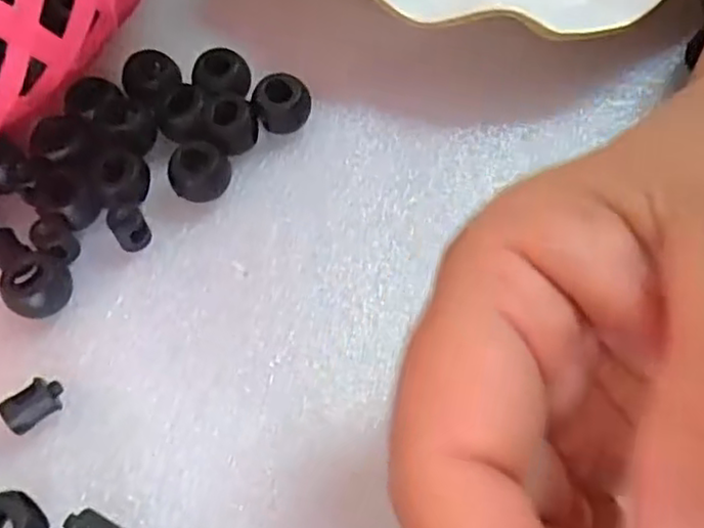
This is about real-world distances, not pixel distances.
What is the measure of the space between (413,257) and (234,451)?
0.072 metres

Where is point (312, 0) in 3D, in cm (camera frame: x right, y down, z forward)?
(-1.2, -8.2, 22.0)

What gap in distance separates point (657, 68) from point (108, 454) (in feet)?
0.666

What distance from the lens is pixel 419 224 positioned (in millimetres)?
205

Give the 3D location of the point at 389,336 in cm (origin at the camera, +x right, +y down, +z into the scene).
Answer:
(1.0, 1.9, 18.9)

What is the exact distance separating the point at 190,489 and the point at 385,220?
0.296 ft

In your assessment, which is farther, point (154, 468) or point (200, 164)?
point (200, 164)

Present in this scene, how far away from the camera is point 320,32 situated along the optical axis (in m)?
0.224

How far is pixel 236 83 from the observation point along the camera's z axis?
0.720 feet

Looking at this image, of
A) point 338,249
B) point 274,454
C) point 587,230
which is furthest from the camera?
point 338,249

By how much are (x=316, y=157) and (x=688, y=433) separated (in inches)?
6.06

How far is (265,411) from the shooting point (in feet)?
0.595

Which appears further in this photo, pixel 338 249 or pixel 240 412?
pixel 338 249

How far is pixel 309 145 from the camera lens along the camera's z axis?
219mm

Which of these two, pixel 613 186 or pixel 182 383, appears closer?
pixel 613 186

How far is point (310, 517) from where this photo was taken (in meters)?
0.168

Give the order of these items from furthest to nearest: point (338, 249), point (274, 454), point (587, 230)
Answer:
point (338, 249)
point (274, 454)
point (587, 230)

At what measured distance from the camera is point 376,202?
20.9 cm

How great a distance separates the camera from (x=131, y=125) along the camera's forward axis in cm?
20.8

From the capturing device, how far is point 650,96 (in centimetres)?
22.6

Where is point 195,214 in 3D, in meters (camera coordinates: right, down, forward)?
(-0.046, -0.015, 0.210)

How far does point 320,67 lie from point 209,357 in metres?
0.103
